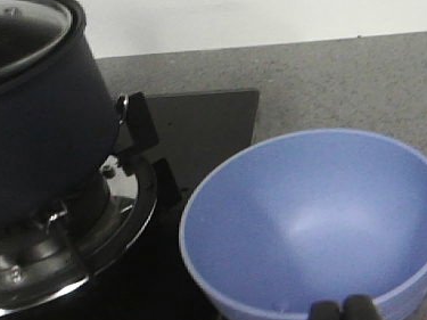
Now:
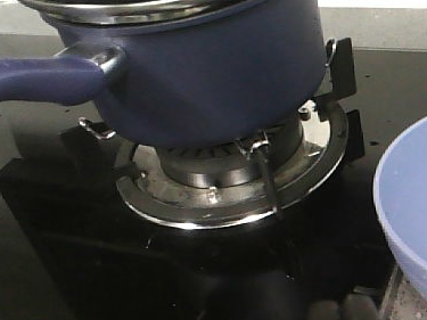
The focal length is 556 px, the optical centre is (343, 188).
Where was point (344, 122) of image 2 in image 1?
[151, 173]
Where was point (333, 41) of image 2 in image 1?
[123, 97]
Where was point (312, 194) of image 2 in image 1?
[129, 250]
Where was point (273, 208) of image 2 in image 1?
[86, 276]
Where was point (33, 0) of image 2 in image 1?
out of view
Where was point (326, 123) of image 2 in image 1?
[132, 177]
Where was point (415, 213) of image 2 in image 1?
[229, 253]
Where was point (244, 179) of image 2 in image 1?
[50, 251]
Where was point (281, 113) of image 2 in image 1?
[76, 180]
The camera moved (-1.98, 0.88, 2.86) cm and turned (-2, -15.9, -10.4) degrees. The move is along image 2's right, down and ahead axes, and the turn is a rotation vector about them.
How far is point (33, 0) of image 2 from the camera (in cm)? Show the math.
Match in image 1: out of view, so can't triangulate
Depth: about 30.0 cm
